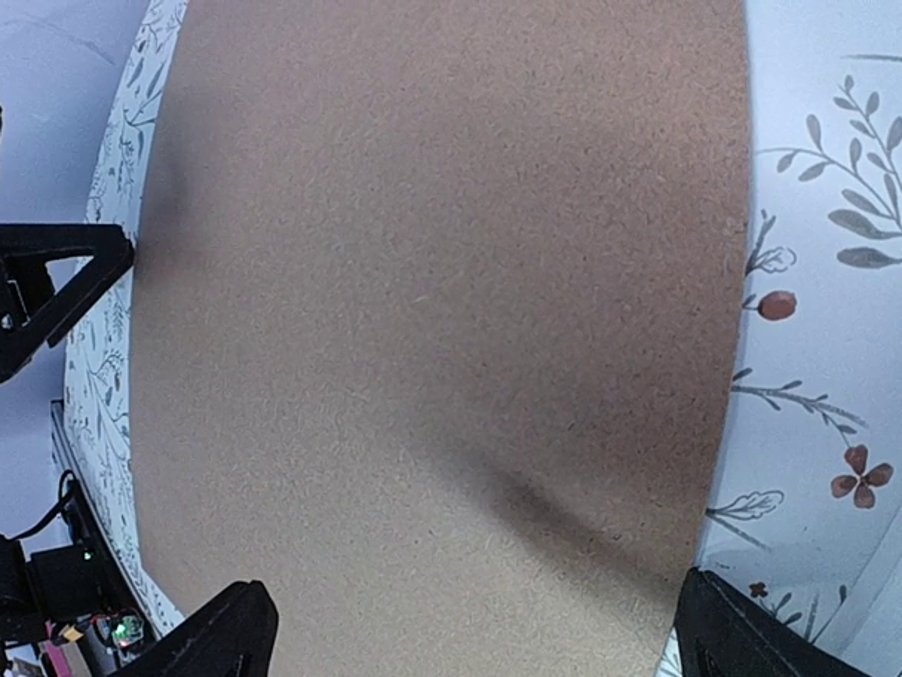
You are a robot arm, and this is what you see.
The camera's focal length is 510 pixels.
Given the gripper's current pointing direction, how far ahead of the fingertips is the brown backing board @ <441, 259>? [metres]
0.065 m
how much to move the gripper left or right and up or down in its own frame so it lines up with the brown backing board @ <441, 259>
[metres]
0.007 m left, 0.054 m up
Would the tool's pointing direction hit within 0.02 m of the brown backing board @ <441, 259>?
no
